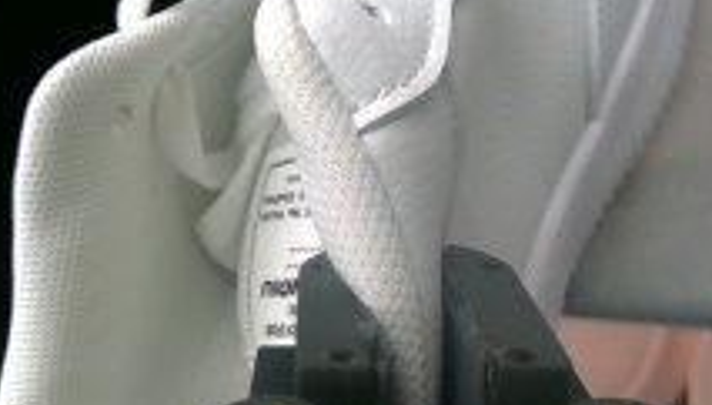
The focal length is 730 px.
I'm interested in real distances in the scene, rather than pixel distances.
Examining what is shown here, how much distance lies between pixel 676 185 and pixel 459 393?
9.4 cm

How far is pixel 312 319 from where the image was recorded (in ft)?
0.280

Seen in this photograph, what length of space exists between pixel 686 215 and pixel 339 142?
0.304 ft

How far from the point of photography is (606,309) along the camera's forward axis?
157 millimetres

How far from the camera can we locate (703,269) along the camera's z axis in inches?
5.68

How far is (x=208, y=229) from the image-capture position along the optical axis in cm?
15.4

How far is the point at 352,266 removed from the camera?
0.092 m

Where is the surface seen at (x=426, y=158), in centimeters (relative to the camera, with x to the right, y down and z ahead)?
(1.0, -0.6, 10.3)

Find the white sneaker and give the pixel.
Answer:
[182,279]

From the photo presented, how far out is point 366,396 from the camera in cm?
7.7

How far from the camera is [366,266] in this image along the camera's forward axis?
0.301 feet

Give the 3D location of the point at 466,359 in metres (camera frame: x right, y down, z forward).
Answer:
(0.012, 0.018, 0.081)

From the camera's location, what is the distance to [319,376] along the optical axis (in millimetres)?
76
